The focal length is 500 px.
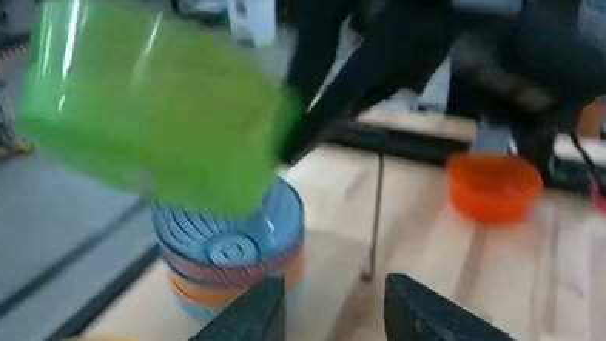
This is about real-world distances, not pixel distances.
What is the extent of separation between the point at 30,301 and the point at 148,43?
1915 mm

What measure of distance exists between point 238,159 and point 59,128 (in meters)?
0.061

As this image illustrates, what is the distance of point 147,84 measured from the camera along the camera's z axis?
0.547 ft

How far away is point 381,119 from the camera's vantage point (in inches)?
35.20

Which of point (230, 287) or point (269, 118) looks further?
point (230, 287)

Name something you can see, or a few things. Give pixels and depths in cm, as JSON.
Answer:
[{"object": "stacked bowls", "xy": [233, 247], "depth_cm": 36.6}]

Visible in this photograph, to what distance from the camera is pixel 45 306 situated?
5.683ft

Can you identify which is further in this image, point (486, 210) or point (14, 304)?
point (14, 304)

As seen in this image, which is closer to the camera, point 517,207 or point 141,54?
point 141,54

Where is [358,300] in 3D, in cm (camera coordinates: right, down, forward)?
(5.9, 13.9, 52.9)

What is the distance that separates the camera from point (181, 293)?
395 millimetres

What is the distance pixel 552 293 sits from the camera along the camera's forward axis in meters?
0.534

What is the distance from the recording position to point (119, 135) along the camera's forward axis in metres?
0.165

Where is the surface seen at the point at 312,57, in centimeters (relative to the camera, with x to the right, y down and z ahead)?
(0.4, -4.7, 21.3)

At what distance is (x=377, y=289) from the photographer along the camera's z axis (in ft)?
1.779

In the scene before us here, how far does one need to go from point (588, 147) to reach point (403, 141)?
0.968 ft

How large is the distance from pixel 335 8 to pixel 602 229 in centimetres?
57.7

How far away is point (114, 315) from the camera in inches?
17.89
